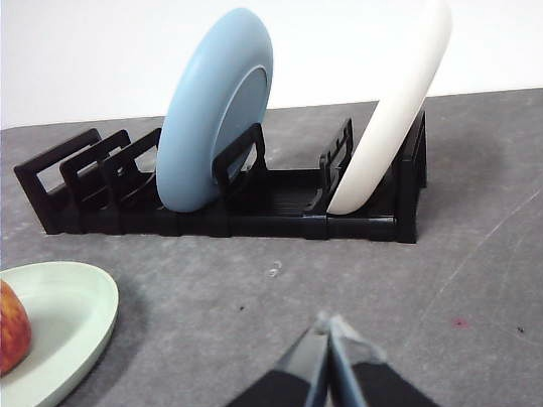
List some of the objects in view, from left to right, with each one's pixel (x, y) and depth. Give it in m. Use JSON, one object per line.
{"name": "red apple", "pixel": [15, 328], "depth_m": 0.303}
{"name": "black dish rack", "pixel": [88, 182], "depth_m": 0.489}
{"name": "blue plate", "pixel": [224, 89], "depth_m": 0.354}
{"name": "white plate", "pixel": [393, 116], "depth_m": 0.302}

